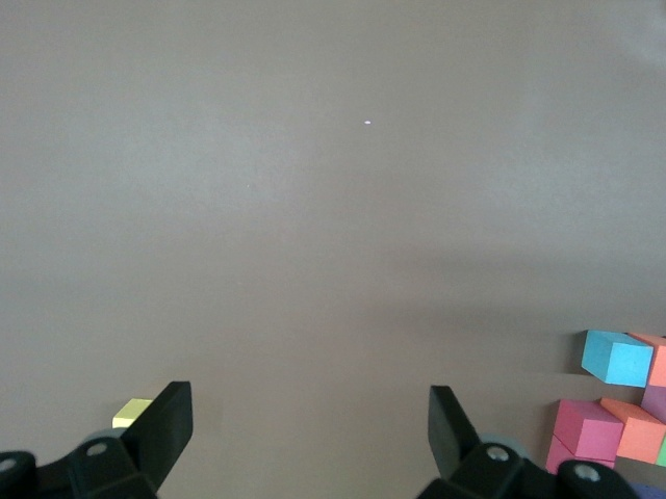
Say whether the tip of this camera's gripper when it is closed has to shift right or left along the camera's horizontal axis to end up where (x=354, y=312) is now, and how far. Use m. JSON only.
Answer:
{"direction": "right", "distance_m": 0.038}

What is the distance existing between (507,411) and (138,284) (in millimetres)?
614

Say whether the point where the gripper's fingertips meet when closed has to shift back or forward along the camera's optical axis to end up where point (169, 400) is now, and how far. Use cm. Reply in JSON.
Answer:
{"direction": "back", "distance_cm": 2.9}

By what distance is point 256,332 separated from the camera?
2.056 ft

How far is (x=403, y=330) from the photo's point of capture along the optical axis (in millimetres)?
626

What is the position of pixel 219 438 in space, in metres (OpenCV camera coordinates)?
(-0.189, 0.298, 0.648)

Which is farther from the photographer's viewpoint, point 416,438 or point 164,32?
point 416,438

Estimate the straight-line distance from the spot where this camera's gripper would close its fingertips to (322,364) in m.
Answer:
0.482

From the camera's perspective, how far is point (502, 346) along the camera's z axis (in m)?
0.629

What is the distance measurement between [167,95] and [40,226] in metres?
0.279

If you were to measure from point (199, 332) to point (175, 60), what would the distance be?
15.93 inches

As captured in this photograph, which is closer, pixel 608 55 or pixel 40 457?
pixel 608 55

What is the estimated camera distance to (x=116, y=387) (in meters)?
0.638

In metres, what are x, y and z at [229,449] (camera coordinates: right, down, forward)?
(-0.173, 0.318, 0.650)

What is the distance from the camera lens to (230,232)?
60.8 centimetres

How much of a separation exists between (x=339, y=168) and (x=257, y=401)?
387mm

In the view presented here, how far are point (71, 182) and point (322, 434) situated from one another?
0.548m

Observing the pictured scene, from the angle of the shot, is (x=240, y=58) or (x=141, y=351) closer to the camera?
(x=240, y=58)

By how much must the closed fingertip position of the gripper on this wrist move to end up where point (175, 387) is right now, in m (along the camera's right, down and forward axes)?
(-0.049, -0.013, -0.017)

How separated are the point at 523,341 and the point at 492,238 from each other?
171 mm

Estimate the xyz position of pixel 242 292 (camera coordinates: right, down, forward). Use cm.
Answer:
(-14.3, 5.9, 61.9)

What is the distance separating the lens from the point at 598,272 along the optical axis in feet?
2.019

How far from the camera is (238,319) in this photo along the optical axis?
2.049ft

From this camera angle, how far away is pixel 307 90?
0.583m

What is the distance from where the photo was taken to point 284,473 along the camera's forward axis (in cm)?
65.4
